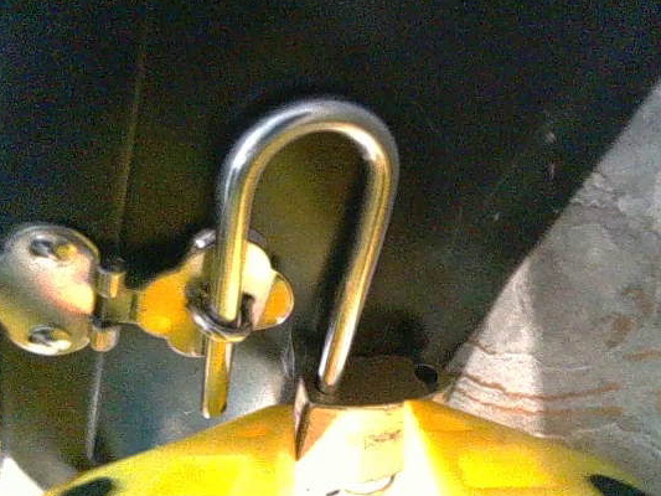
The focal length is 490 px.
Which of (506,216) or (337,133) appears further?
(506,216)

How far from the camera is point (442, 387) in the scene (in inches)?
3.75

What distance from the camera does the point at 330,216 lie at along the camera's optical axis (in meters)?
0.07

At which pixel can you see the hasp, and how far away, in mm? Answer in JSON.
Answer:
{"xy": [134, 299], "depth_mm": 68}

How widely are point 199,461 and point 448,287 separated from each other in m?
0.05

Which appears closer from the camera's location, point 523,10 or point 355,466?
point 523,10

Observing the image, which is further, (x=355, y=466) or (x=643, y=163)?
(x=355, y=466)

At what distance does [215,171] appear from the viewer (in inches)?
2.44

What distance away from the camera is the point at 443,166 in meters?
0.07

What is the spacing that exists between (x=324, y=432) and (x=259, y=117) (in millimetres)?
58

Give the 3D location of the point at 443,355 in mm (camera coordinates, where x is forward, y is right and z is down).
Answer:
(107, 25, 24)

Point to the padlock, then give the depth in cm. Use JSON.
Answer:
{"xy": [370, 423], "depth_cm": 9.0}

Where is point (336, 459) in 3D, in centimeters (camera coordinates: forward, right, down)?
(9.4, 0.1, 4.1)

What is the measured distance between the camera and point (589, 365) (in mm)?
78

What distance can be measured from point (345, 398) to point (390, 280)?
0.02 metres

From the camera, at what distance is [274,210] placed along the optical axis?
0.07 m

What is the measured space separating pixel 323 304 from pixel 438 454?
3.1 centimetres

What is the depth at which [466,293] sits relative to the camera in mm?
95

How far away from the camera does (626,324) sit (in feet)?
0.24
